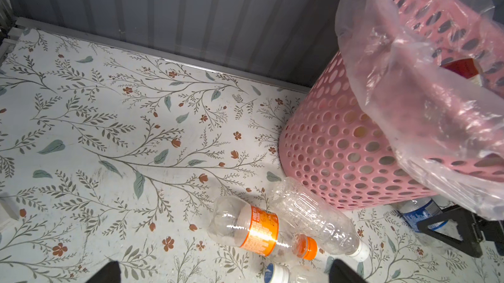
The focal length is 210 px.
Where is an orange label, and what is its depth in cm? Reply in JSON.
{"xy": [262, 237], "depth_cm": 27.3}
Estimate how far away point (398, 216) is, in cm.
43.3
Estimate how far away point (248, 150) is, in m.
0.396
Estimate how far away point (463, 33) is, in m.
0.293
